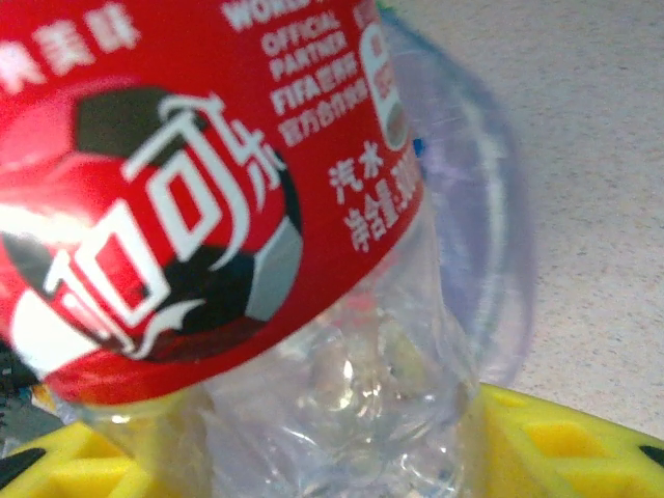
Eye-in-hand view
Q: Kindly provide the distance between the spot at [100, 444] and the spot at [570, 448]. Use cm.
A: 8.3 centimetres
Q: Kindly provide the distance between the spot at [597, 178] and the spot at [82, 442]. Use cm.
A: 44.5 centimetres
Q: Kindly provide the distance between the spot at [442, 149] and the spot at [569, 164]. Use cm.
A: 12.7 centimetres
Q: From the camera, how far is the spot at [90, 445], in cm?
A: 6.8 centimetres
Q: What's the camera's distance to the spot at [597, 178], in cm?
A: 38.5 centimetres
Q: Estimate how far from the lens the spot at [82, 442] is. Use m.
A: 0.067 metres
